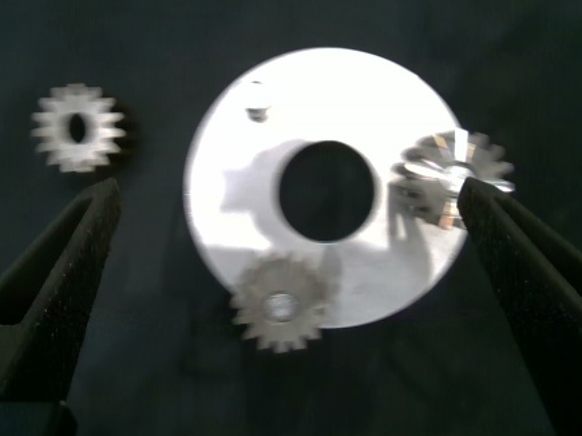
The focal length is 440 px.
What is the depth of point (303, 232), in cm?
21.9
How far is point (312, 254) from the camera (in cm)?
21.3
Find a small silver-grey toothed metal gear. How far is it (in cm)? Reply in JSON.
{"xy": [452, 157], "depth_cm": 18.0}
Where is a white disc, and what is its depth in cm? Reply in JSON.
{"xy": [337, 95], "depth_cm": 20.4}
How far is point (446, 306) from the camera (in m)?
0.215
